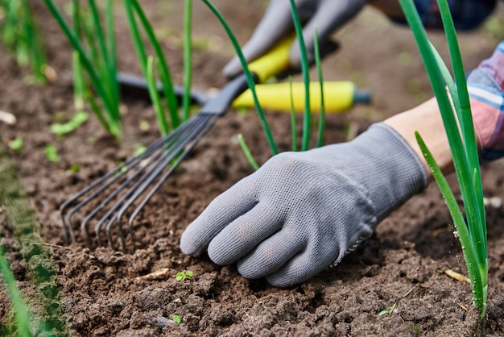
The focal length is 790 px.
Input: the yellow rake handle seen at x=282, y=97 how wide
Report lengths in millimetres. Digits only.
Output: 26
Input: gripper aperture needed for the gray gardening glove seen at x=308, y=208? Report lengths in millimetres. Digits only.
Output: 88
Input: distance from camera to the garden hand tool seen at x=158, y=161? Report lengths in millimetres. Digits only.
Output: 696
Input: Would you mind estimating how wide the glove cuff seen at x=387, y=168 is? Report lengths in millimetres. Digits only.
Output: 66
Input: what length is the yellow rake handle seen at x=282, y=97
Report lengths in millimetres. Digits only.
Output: 137
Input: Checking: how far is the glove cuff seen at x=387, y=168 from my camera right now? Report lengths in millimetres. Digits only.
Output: 612
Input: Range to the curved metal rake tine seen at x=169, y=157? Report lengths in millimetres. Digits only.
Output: 668
